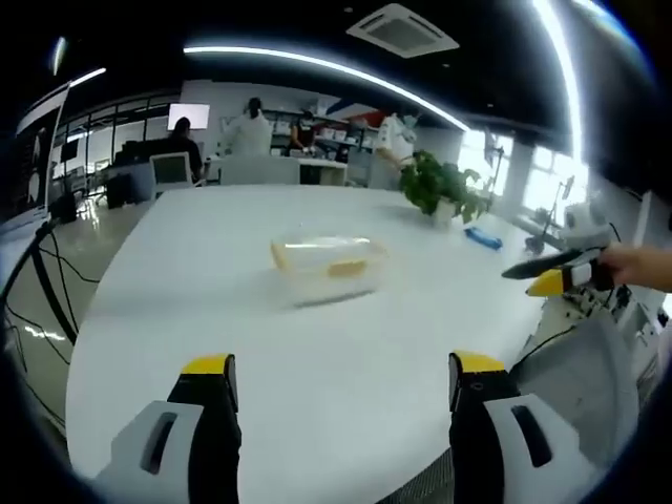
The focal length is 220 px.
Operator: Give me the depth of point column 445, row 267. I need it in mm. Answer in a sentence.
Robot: Point column 445, row 267 is at a depth of 527 mm.
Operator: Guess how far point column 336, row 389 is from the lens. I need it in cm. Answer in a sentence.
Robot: The estimated depth of point column 336, row 389 from the camera is 20.8 cm.
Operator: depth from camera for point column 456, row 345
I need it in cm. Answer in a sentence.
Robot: The camera sees point column 456, row 345 at a depth of 28.4 cm.
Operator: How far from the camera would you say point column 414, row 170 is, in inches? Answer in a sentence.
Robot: From the viewpoint of this photo, point column 414, row 170 is 32.3 in away.
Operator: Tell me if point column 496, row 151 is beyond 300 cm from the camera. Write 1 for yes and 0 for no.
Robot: 0
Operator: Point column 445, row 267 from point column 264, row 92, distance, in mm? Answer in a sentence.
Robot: The actual distance between point column 445, row 267 and point column 264, row 92 is close to 5269 mm.
